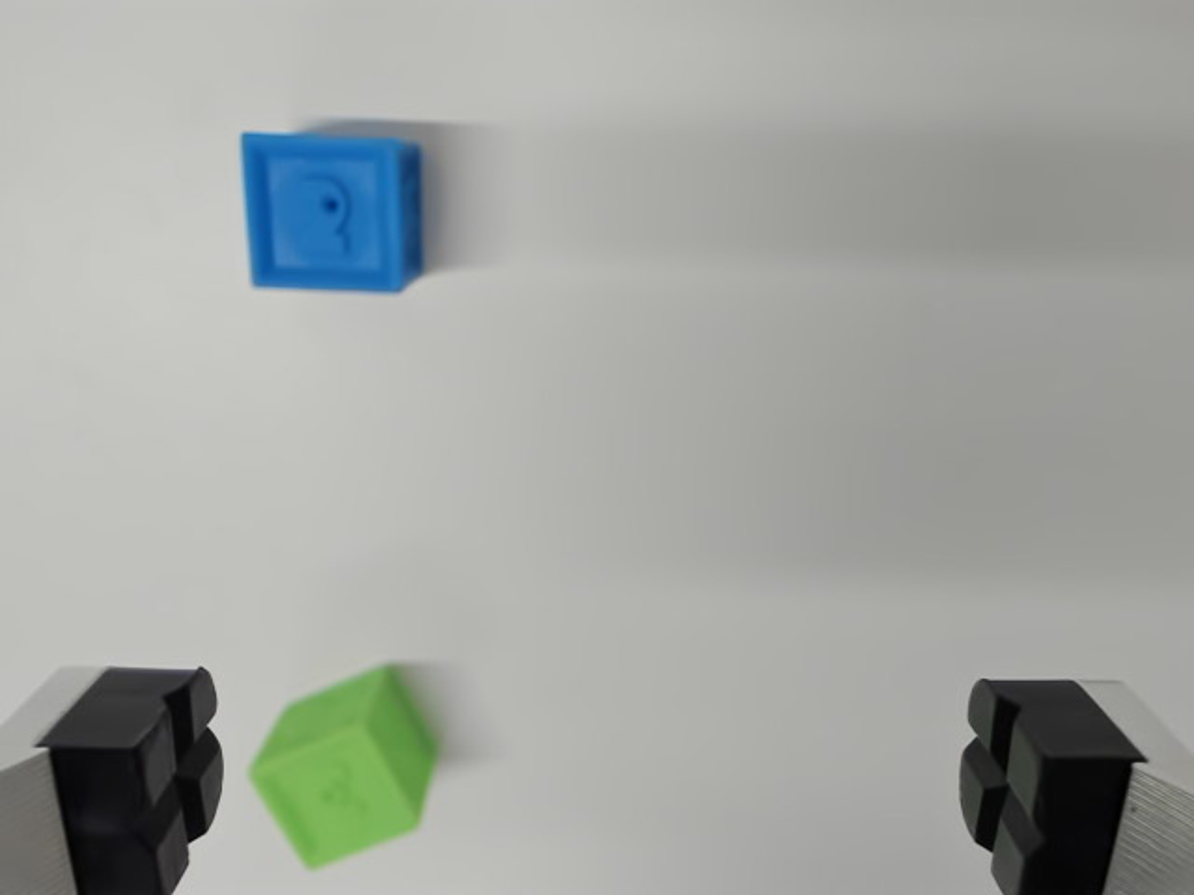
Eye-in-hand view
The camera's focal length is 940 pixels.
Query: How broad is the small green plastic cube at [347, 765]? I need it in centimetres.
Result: 7.8
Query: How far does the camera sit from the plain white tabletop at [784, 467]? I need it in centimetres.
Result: 42.2
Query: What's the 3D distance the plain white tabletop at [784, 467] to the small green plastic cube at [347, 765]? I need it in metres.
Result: 0.227
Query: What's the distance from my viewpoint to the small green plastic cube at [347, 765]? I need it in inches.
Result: 15.7
